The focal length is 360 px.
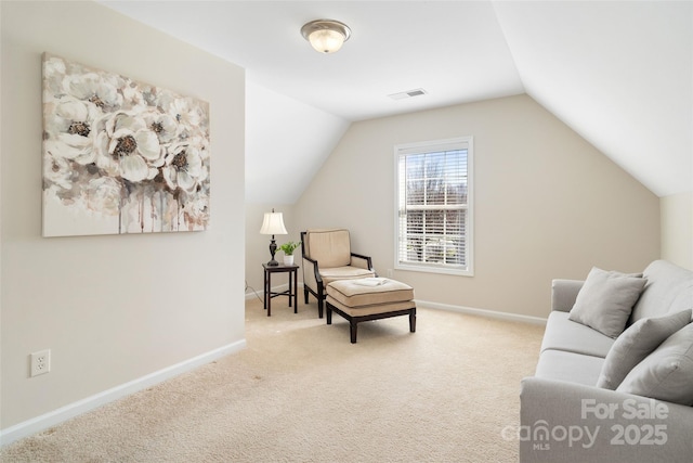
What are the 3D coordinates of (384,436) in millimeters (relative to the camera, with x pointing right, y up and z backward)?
(199, -1059, -1882)

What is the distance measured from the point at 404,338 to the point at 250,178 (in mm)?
2663

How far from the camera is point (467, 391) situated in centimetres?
236

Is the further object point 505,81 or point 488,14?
point 505,81

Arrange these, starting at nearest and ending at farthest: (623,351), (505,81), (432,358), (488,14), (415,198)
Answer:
1. (623,351)
2. (488,14)
3. (432,358)
4. (505,81)
5. (415,198)

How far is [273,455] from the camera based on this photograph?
1731mm

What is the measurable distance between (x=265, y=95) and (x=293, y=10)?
5.06 feet

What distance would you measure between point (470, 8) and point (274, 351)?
9.35 feet

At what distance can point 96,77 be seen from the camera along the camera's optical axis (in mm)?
2092

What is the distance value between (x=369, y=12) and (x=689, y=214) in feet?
8.51

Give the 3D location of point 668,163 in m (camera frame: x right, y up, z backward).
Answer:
(2.14, 0.45, -2.42)

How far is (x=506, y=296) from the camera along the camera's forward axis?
13.1ft

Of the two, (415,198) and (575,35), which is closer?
(575,35)

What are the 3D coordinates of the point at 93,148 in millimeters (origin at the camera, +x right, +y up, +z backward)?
(-1445, 476, -2078)

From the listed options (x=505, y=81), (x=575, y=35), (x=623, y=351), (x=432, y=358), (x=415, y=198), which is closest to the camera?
(x=623, y=351)

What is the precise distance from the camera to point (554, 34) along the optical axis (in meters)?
2.01

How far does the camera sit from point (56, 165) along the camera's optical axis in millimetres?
1939

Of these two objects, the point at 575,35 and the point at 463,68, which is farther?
the point at 463,68

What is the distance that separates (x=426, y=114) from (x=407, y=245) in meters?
1.64

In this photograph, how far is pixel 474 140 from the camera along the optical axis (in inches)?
162

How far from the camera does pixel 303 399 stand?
225 centimetres

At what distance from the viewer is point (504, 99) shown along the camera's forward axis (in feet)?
12.9

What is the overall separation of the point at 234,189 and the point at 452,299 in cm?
281
